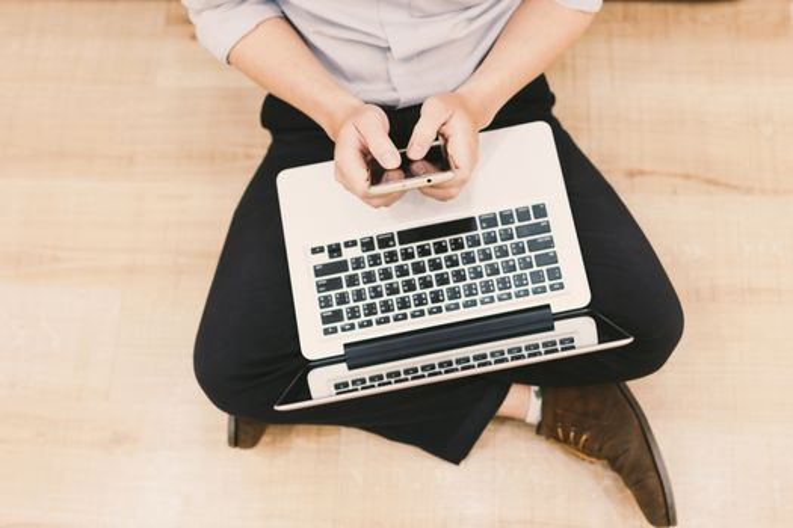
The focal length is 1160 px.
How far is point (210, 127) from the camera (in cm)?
155.9
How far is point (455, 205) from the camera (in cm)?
120.0
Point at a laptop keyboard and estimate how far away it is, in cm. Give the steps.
Position in the image: (435, 270)
Opposite edges: (317, 291), (553, 246)
Span in pixels = sqrt((553 - 317)^2 + (291 - 246)^2) = 240 px
Real span: about 24.9 cm
Depth = focal length * real span / span in pixels = 1160 * 24.9 / 240 = 120.3 cm
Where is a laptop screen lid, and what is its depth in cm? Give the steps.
Position in the image: (484, 355)
Opposite edges: (281, 394), (632, 337)
Span in pixels = sqrt((632 - 281)^2 + (394 - 337)^2) = 356 px
Real span: about 36.9 cm
Depth = focal length * real span / span in pixels = 1160 * 36.9 / 356 = 120.2 cm
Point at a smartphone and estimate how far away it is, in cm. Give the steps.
Position in the image: (410, 172)
Opposite edges: (369, 183), (449, 163)
Span in pixels = sqrt((449 - 369)^2 + (183 - 163)^2) = 82 px
Real span: about 8.0 cm
Depth = focal length * real span / span in pixels = 1160 * 8.0 / 82 = 113.2 cm
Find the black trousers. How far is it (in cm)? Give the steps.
Position in the image: (440, 408)
Opposite edges: (204, 313), (671, 285)
Span in pixels = sqrt((671 - 204)^2 + (313 - 285)^2) = 468 px
Real span: about 51.5 cm
Depth = focal length * real span / span in pixels = 1160 * 51.5 / 468 = 127.6 cm
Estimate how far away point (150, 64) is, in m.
1.58
